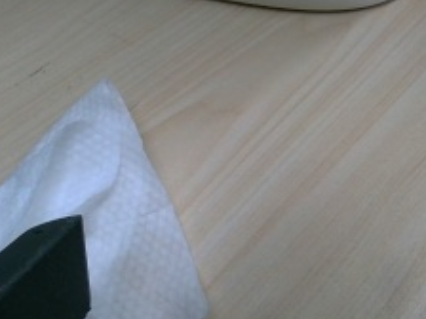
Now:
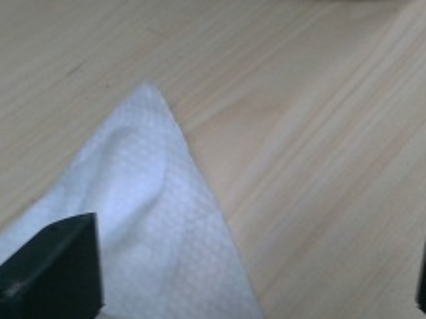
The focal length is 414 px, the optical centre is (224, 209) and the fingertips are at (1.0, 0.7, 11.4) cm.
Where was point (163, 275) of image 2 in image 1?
[112, 267]
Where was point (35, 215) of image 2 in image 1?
out of view
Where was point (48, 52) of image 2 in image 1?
[12, 53]
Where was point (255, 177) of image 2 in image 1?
[209, 175]
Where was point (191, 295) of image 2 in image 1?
[139, 286]
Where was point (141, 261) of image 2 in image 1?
[90, 252]
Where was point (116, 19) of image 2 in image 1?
[82, 24]
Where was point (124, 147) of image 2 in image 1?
[79, 141]
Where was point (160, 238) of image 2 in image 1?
[111, 230]
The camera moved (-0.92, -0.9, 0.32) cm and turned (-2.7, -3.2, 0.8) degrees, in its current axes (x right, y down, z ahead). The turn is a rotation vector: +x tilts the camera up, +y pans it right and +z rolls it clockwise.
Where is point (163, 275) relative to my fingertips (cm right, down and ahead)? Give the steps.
Match in image 1: (112, 267)
Lens distortion: small
Corrected for the turn = (112, 267) rotated by (2.7, 3.2, -0.8) degrees = (138, 248)
Parallax in y = 248 - 275 = -27 px
Pixels from centre = 248 - 209 = 39 px
Depth = (focal length × move down - pixels from centre × move ahead) / parallax = (414 × (-0.9) - 39 × 0.32) / (-27) = (-372.6 - 12.48) / (-27) = -385.08 / (-27) = 14.3 cm
Right of the camera = (x - centre x) × depth / focal length = (163 - 224) × 14.3 / 414 = -2.1 cm
Down from the camera = (y - centre y) × depth / focal length = (275 - 209) × 14.3 / 414 = 2.3 cm
Offset = (right, down, depth) - fingertips = (-2.1, 2.3, 14.3) - (1.0, 0.7, 11.4) = (-3.1, 1.6, 2.9) cm
Is that point where the fingertips would close? no
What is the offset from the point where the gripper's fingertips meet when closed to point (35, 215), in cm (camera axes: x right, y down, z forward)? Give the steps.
Match in image 1: out of view, so can't triangulate
Estimated depth ≈ 14.7 cm
Right of the camera = (x - centre x) × depth / focal length = (35 - 224) × 14.7 / 414 = -6.7 cm
Down from the camera = (y - centre y) × depth / focal length = (215 - 209) × 14.7 / 414 = 0.2 cm
Offset = (right, down, depth) - fingertips = (-6.7, 0.2, 14.7) - (1.0, 0.7, 11.4) = (-7.7, -0.5, 3.3) cm
Is that point where the fingertips would close? no
